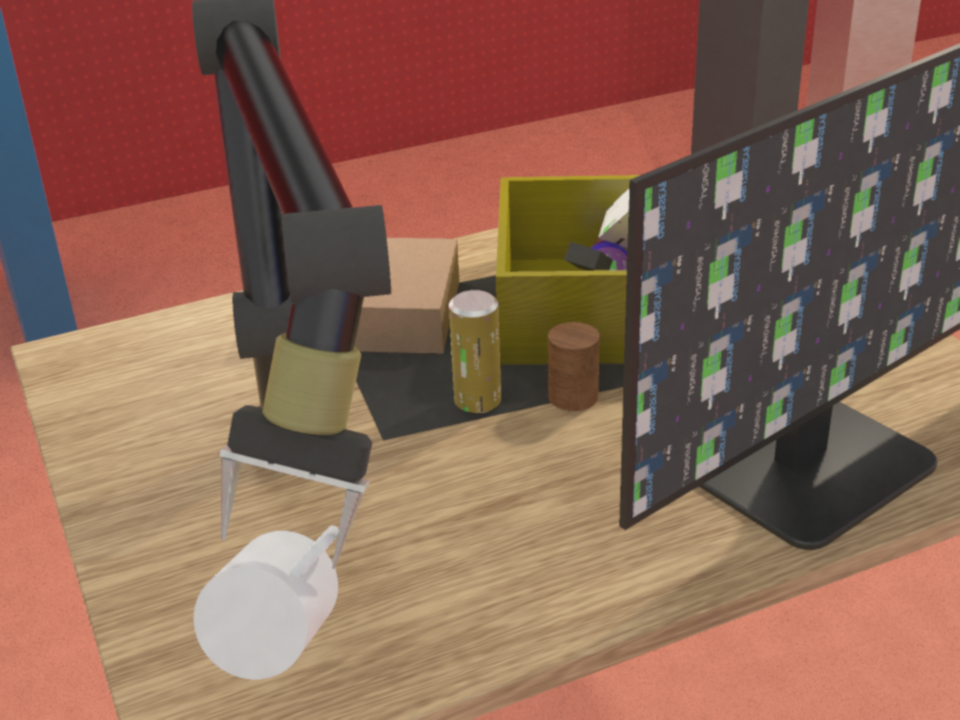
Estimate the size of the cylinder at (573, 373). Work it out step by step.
Physical span ≈ 9.8 cm
Edge pixels: (573, 322), (573, 410)
Span in the image = 410 − 322 = 88 px
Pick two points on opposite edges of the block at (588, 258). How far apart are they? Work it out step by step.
Physical span ≈ 5.6 cm
Edge pixels: (567, 252), (610, 266)
Span in the image = √((610 − 567)² + (266 − 252)²) = 45 px
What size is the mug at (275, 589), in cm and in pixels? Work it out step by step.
Physical span ≈ 12.6 cm
Edge pixels: (218, 666), (312, 540)
Span in the image = √((312 − 218)² + (666 − 540)²) = 157 px
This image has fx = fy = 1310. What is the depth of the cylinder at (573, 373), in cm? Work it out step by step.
Distance from the camera = focal length × physical span / span in the image = 1310 × 9.8 / 88 = 145.9 cm
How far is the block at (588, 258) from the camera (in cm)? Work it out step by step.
Distance from the camera = focal length × physical span / span in the image = 1310 × 5.6 / 45 = 163.0 cm
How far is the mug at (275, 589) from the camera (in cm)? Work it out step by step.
Distance from the camera = focal length × physical span / span in the image = 1310 × 12.6 / 157 = 105.1 cm
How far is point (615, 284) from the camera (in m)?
1.487
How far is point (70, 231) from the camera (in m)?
3.792
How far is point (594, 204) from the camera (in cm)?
171.0
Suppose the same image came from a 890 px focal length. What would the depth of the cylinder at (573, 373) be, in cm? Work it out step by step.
Distance from the camera = focal length × physical span / span in the image = 890 × 9.8 / 88 = 99.1 cm
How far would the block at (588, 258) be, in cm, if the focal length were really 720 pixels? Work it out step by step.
Distance from the camera = focal length × physical span / span in the image = 720 × 5.6 / 45 = 89.6 cm
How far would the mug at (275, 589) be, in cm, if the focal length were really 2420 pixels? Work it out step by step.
Distance from the camera = focal length × physical span / span in the image = 2420 × 12.6 / 157 = 194.2 cm
